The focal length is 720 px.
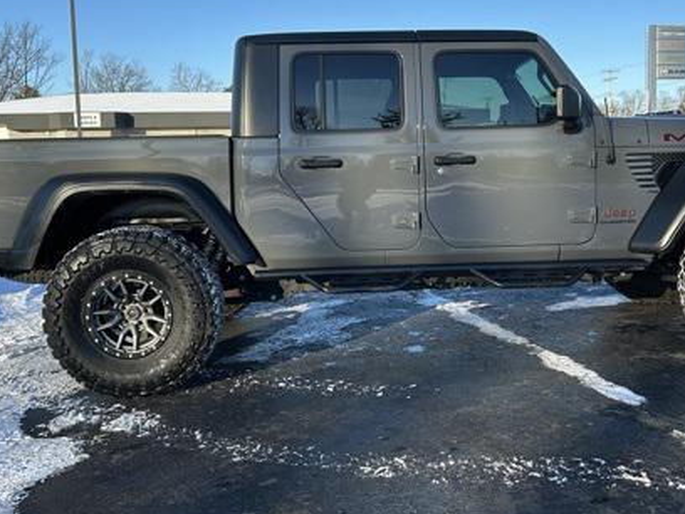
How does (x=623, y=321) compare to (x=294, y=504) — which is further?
(x=623, y=321)

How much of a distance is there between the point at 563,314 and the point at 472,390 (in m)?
1.93

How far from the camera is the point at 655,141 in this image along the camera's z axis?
4323 millimetres

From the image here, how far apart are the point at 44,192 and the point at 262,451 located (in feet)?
6.65

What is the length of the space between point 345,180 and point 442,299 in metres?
2.41

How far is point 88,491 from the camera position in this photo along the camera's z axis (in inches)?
123

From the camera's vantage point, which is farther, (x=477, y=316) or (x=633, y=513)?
(x=477, y=316)

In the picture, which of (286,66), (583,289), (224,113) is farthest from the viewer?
(224,113)

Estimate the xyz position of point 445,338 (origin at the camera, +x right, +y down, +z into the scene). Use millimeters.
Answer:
(740, 579, 5152)

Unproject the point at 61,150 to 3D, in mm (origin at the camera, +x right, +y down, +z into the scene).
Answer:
(-1624, -621, 4275)

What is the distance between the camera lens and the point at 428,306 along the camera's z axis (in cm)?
615

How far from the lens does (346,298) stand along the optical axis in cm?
656

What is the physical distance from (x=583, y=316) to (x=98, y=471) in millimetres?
3764

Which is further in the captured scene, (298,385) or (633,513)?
(298,385)

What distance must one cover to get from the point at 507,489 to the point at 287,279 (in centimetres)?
206

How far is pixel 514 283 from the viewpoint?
443cm

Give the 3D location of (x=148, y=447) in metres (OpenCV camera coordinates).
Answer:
(-0.92, 0.90, 3.55)

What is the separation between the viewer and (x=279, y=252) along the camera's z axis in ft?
14.4

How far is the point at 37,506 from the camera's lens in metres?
3.02

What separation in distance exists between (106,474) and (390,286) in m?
1.93

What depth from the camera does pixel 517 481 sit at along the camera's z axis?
2980 mm

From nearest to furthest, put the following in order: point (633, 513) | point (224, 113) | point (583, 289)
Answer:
point (633, 513) < point (583, 289) < point (224, 113)

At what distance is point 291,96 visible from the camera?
4356mm
